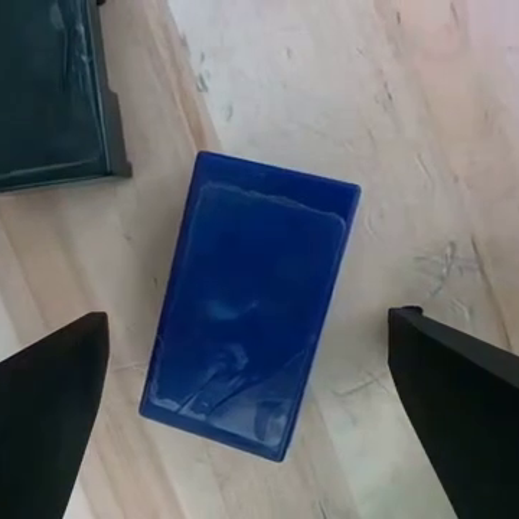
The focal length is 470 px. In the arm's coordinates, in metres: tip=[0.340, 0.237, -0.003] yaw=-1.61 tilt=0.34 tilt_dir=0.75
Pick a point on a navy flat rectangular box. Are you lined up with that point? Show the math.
Navy flat rectangular box: pixel (247, 306)
Spot straight below the gripper: (261, 334)
Gap right in the image ≈ -0.001 m
Gap up in the image ≈ 0.009 m
Image right, in the arm's axes = (cos(yaw), sin(yaw)) = (cos(-1.61), sin(-1.61)) = (-0.039, -0.999)
Image up, in the arm's axes = (-sin(yaw), cos(yaw)) = (0.999, -0.039)
Move = gap right × image right + gap up × image up = -0.001 × (-0.039, -0.999) + 0.009 × (0.999, -0.039) = (0.009, 0.001) m
Goal = tip + move = (0.340, 0.237) + (0.009, 0.001) = (0.349, 0.238) m
Distance to move = √(0.009² + 0.001²) = 0.009 m
Lined up (within 0.02 m)? 0.009 < 0.02, so yes
